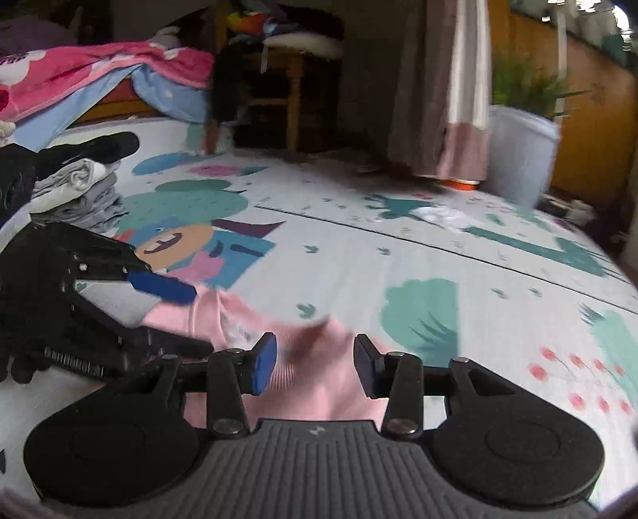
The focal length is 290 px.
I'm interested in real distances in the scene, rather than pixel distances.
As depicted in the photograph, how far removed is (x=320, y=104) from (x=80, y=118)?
3.144 ft

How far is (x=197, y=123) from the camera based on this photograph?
3.426 feet

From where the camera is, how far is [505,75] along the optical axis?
33.78 inches

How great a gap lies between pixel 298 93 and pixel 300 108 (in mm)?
69

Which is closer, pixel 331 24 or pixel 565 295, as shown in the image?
pixel 565 295

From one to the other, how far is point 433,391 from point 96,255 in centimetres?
21.9

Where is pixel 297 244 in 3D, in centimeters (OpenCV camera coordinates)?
(-2.5, -3.9, 45.3)

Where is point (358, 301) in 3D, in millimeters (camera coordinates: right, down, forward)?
(52, 35, 340)

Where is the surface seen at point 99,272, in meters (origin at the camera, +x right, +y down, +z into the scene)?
(-0.146, 0.001, 0.166)

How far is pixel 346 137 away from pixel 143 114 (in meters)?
0.88

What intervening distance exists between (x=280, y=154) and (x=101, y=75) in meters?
0.77

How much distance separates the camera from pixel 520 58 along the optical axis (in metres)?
0.82

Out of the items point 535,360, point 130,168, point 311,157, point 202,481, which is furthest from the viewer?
point 311,157

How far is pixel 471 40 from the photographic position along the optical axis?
1.690 ft

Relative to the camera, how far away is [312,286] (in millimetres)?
359

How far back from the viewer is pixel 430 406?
0.20 m

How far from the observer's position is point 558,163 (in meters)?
1.00

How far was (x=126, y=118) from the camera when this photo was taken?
736 millimetres

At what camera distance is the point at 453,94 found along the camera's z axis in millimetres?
524

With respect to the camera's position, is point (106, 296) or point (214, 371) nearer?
point (214, 371)

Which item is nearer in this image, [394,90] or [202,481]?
[202,481]

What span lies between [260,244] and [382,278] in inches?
7.34

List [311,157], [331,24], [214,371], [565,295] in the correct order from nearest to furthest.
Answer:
[214,371] < [565,295] < [311,157] < [331,24]
